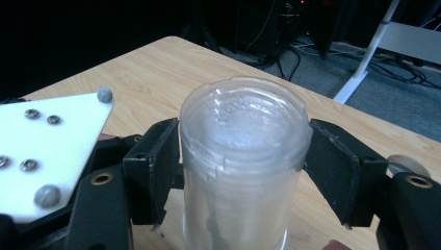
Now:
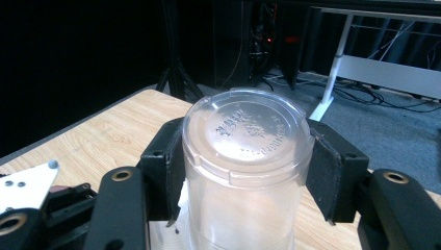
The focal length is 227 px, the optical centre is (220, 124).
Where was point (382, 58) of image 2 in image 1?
[437, 28]
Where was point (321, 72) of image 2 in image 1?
[356, 43]
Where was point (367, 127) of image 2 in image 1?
[403, 107]
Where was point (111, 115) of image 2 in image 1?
[128, 60]
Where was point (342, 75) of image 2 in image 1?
[384, 46]
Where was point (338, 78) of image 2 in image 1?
[377, 50]
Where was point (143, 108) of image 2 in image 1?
[165, 56]
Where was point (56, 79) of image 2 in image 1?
[69, 27]
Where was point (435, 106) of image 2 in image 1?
out of view
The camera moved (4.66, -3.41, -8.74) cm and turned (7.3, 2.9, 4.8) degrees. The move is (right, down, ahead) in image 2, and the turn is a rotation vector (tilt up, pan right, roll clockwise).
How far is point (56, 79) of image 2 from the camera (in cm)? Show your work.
Match in image 1: (69, 27)
Lens distortion: small
Without the rotation = (69, 27) rotated by (-7.3, -2.9, -4.8) degrees = (52, 70)
Parallax in y = 70 − 79 = -9 px, too small to triangulate
Depth by eye ≈ 127.2 cm
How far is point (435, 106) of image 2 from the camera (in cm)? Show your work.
Match in image 1: out of view, so can't triangulate
Depth by eye ≈ 164.2 cm
